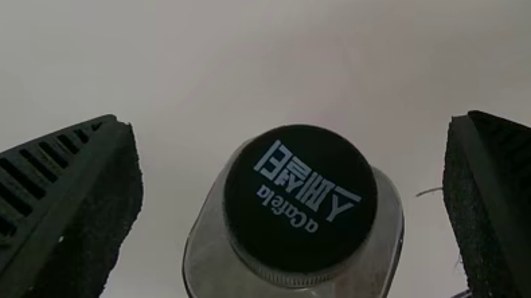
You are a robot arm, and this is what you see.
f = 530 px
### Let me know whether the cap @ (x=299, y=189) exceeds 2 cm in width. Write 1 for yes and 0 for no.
1

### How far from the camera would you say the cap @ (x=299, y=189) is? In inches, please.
Approximately 5.1 in.

